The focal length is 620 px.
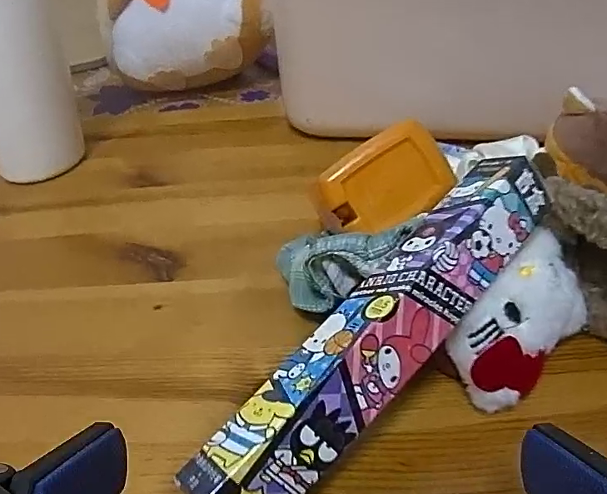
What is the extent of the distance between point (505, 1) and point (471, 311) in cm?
22.0

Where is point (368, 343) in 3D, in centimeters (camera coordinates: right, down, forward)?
(2.0, 2.9, 18.5)

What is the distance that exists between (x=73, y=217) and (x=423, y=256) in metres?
0.233

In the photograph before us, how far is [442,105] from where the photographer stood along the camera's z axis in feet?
1.275

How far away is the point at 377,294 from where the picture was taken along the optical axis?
0.196m

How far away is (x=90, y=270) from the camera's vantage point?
306 millimetres

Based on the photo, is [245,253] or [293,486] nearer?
[293,486]

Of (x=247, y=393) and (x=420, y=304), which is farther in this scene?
(x=247, y=393)

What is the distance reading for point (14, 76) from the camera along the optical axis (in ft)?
1.146

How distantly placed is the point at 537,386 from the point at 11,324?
0.237 metres

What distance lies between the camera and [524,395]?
22.6 cm

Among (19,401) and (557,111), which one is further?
(557,111)

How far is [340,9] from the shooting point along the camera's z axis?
353mm

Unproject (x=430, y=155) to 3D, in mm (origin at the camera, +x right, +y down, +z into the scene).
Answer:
(52, -38, 248)

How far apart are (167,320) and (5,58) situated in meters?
0.207

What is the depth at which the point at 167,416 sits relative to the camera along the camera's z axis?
0.225 meters

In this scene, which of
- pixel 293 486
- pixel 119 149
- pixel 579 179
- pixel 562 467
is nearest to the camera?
pixel 562 467

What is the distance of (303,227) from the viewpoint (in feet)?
1.086

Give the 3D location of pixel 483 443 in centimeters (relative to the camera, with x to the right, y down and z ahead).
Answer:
(6.5, 7.0, 20.9)

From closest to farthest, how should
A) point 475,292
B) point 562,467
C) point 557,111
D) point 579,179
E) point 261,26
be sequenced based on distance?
point 562,467 → point 475,292 → point 579,179 → point 557,111 → point 261,26

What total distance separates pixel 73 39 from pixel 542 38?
460mm

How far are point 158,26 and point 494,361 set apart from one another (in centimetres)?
36.8

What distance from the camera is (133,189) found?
374 millimetres
